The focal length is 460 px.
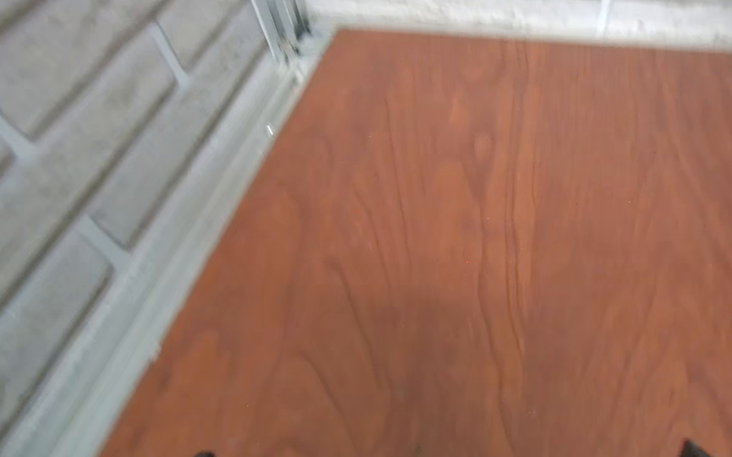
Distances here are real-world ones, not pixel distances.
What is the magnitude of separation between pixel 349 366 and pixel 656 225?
0.607ft

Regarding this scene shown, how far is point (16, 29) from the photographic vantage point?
249mm

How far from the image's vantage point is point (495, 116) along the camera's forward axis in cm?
31.5

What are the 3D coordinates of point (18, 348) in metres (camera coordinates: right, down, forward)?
(-0.175, 0.057, 0.282)

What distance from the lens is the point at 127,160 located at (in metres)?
0.319

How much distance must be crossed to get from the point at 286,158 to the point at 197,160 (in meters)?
0.075

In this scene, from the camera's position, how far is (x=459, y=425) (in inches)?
8.30

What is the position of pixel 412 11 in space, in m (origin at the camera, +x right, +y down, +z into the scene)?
(0.045, -0.191, 0.418)

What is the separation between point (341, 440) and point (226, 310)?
0.098 meters

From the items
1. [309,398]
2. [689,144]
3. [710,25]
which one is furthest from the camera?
[710,25]

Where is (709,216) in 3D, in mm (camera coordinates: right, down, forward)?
(199, -6, 234)

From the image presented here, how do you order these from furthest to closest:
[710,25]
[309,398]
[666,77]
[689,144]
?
[710,25], [666,77], [689,144], [309,398]

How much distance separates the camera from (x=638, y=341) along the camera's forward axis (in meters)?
0.209

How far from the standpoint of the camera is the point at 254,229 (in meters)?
0.307

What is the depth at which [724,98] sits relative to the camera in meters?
0.278

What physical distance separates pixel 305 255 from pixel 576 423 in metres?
0.170

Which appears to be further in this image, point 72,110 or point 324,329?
point 72,110

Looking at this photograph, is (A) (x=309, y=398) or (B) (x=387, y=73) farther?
(B) (x=387, y=73)

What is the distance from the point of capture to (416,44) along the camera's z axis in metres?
0.379

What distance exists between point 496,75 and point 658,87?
120mm

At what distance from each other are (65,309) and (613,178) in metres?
0.331

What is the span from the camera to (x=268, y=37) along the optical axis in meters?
0.406

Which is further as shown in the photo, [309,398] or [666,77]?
[666,77]
